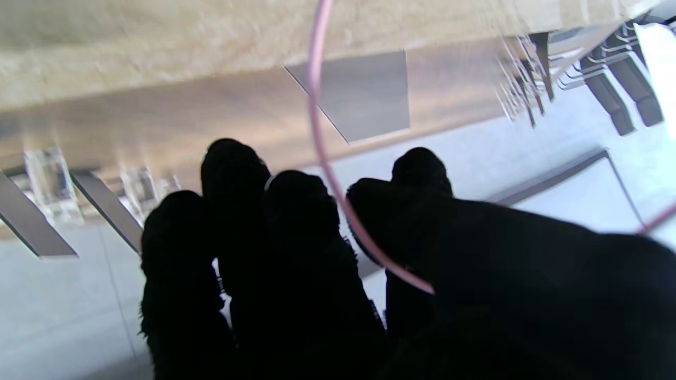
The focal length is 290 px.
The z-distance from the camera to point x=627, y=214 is 0.760m.
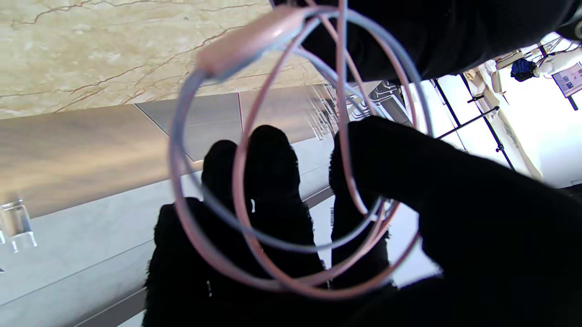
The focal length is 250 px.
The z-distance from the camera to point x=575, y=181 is 2.488m.
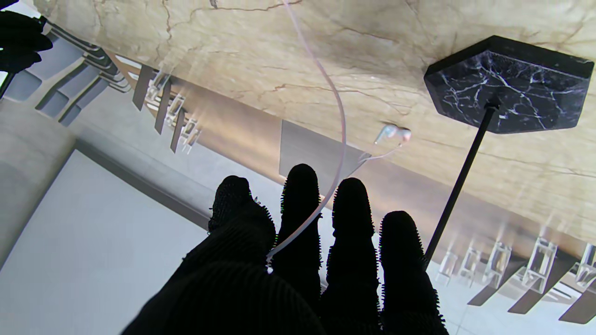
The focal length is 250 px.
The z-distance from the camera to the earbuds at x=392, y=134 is 0.347m.
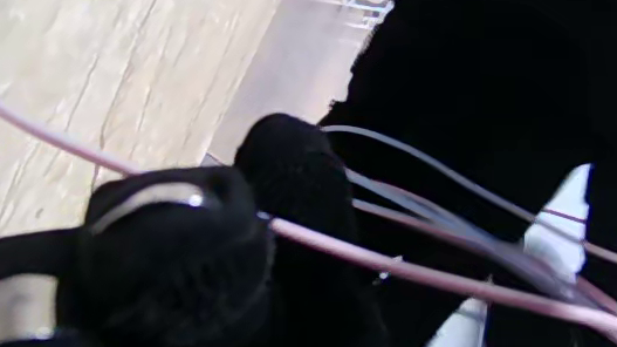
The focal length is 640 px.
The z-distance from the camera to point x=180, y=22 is 0.431m.
